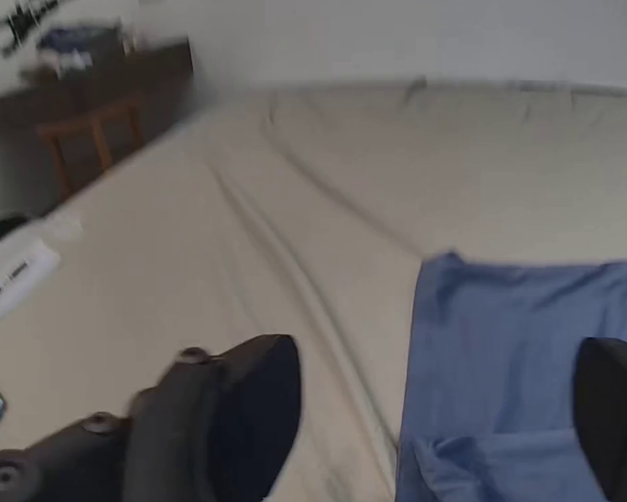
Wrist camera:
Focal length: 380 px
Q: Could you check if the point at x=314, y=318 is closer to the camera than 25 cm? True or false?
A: false
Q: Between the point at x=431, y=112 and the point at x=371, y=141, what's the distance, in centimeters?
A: about 24.5 cm
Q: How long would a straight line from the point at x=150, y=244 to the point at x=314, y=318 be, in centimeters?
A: about 34.0 cm
